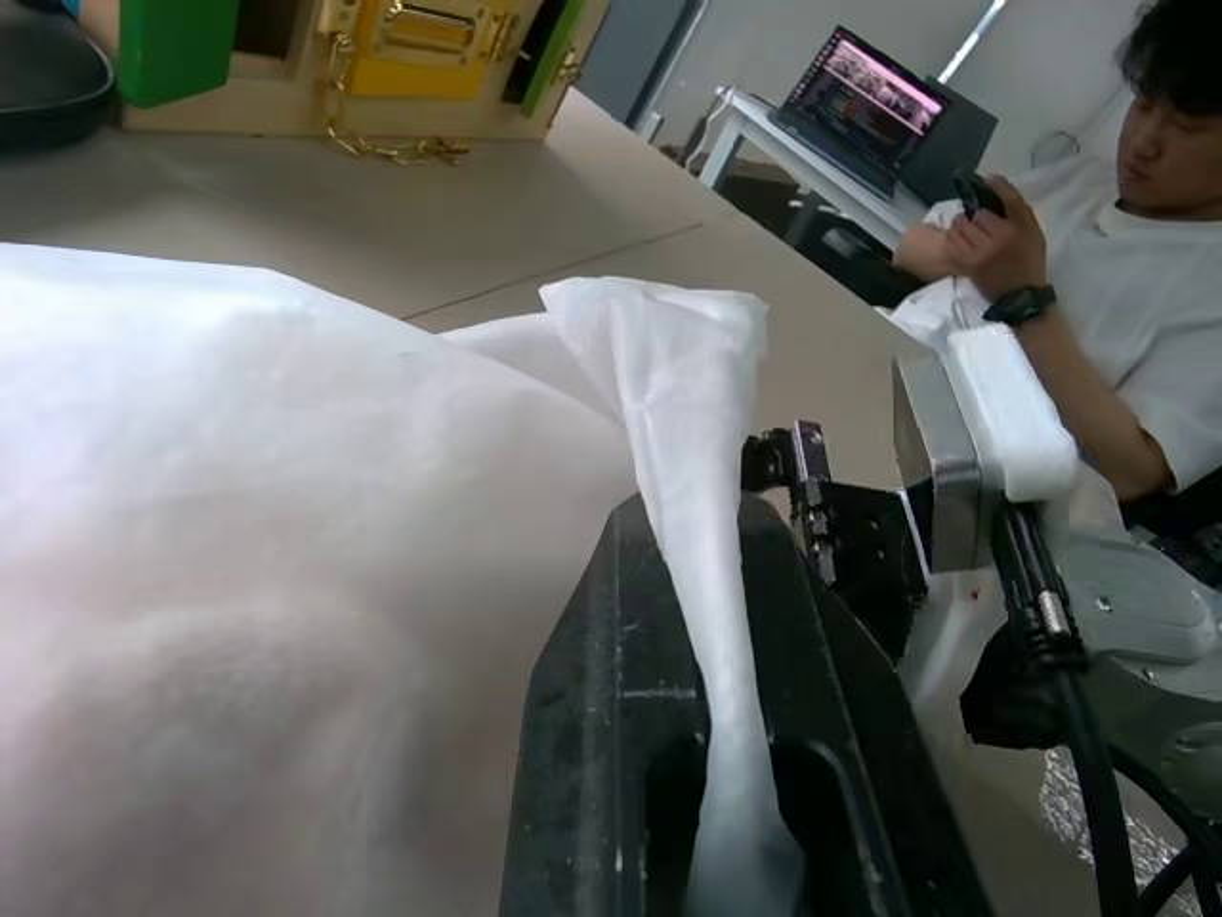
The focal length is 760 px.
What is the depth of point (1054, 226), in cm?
91.2
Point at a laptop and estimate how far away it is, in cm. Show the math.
Position in the image: (860, 109)
Edges: (805, 72), (915, 148)
Span in pixels = √((915 − 805)² + (148 − 72)²) = 134 px
Actual span ≈ 23.1 cm
Distance = focal length × actual span ÷ span in pixels = 760 × 23.1 ÷ 134 = 131.0 cm
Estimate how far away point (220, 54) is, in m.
0.265
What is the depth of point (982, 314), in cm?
86.8
